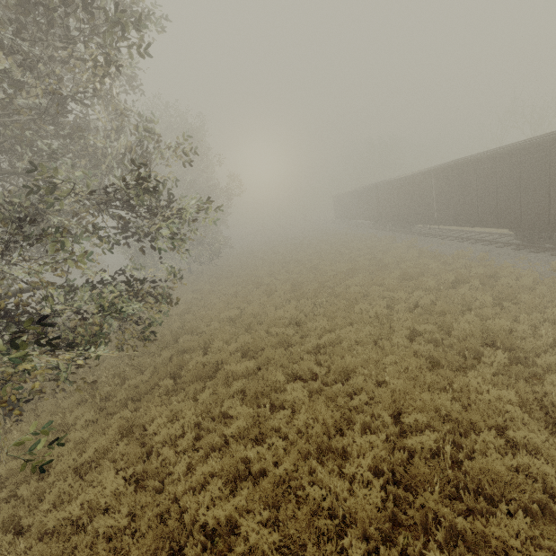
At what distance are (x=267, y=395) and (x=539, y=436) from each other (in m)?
5.55

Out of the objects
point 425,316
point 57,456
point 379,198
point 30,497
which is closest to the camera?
point 30,497

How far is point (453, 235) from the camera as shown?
1962 centimetres

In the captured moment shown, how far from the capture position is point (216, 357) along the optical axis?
967 centimetres

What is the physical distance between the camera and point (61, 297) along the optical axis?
25.3 feet

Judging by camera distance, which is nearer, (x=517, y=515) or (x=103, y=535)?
(x=517, y=515)

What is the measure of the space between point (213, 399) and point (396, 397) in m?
4.45

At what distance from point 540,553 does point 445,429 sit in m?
2.06

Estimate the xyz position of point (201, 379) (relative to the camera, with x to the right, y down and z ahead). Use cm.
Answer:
(-246, 326, 918)

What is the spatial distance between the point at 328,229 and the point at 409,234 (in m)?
23.1

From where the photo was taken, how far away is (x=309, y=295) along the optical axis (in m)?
15.1

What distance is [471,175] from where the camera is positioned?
15.6 m

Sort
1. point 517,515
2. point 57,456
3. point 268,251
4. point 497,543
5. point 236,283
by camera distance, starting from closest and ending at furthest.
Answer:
point 497,543 → point 517,515 → point 57,456 → point 236,283 → point 268,251

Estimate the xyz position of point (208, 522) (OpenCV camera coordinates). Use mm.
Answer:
(-1077, 3794, 4429)

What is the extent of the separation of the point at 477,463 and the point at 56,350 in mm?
8335

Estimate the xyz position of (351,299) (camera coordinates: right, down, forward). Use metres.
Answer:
(3.31, 0.98, 12.98)

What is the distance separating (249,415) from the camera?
661 cm

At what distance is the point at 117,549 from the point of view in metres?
4.30

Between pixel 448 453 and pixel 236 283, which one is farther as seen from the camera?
pixel 236 283

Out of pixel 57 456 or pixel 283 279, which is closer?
pixel 57 456

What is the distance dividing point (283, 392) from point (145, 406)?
402 cm

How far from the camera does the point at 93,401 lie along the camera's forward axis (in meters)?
8.68

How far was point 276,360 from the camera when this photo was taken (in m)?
8.98
